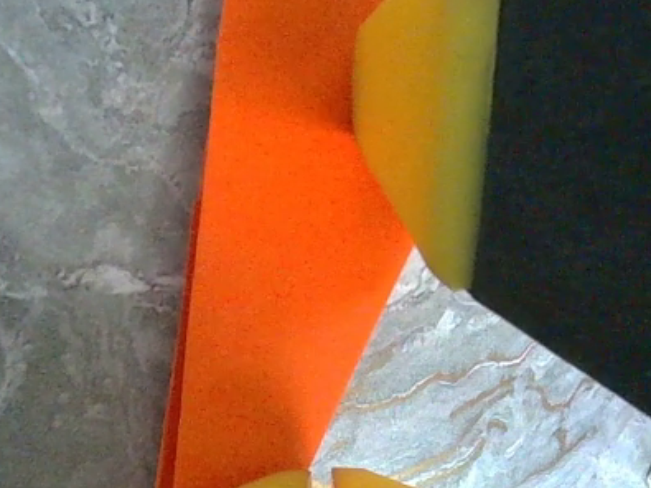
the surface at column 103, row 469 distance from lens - 8 centimeters
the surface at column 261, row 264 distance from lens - 9 centimeters
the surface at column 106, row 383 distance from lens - 8 centimeters
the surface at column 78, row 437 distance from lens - 8 centimeters
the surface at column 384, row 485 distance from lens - 8 centimeters
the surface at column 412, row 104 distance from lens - 7 centimeters
